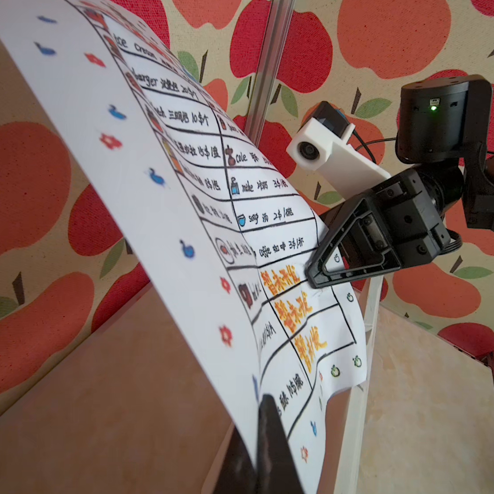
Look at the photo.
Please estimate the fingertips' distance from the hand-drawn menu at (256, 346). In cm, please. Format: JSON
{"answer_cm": 2}
